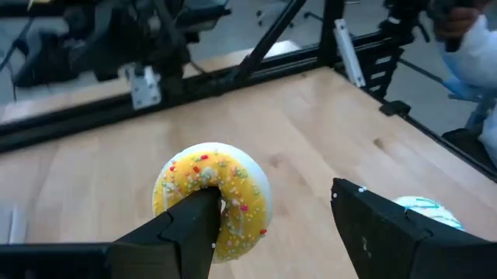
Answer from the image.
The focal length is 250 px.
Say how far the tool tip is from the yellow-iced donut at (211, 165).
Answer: 30 mm
